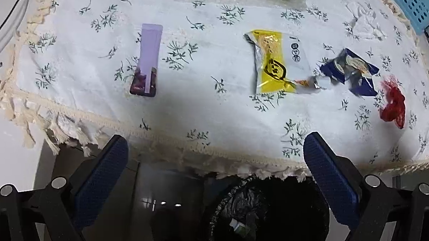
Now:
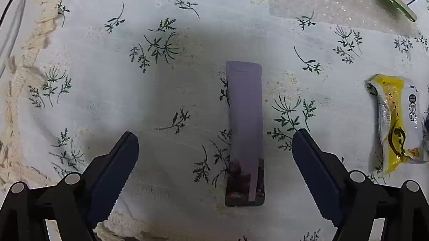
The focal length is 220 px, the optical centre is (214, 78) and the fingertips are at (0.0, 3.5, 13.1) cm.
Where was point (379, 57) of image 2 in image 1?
[260, 21]
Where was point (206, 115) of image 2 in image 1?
[127, 49]
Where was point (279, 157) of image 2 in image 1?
[169, 72]
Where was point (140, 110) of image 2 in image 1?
[92, 49]
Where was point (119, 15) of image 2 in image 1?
[88, 6]
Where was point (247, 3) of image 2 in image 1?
out of view
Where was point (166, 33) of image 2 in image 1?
[111, 12]
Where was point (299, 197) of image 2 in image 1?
[181, 97]
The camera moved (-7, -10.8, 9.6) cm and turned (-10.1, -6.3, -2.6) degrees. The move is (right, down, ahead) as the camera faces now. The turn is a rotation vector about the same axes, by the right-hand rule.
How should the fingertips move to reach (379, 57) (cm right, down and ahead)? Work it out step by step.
Match in image 1: (260, 21)
Lens distortion: too large to triangulate
Depth by eye ~ 18.3 cm
Right of the camera ~ 17.3 cm
Down from the camera ~ -2.2 cm
From the fingertips = (right, down, depth) - fingertips = (17.3, -2.2, 18.3) - (0.0, 3.5, 13.1) = (17.3, -5.7, 5.2) cm
Is that point where the fingertips would close? no
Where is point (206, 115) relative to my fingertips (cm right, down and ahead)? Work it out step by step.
Match in image 1: (127, 49)
Lens distortion: small
With the camera's turn undone = (127, 49) rotated by (10.1, 6.3, 2.6) degrees = (153, 7)
Disparity in y = 7 - 115 = -108 px
Pixels from centre = 7 - 78 = -71 px
Depth = (focal length * move down - pixels from centre * move ahead) / disparity = (220 * (-10.8) - (-71) * 9.6) / (-108) = (-2376 - (-681.6)) / (-108) = -1694.4 / (-108) = 15.7 cm
Right of the camera = (x - centre x) * depth / focal length = (206 - 214) * 15.7 / 220 = -0.6 cm
Down from the camera = (y - centre y) * depth / focal length = (115 - 78) * 15.7 / 220 = 2.6 cm
From the fingertips = (right, down, depth) - fingertips = (-0.6, 2.6, 15.7) - (0.0, 3.5, 13.1) = (-0.6, -0.9, 2.6) cm
Is that point where the fingertips would close? no
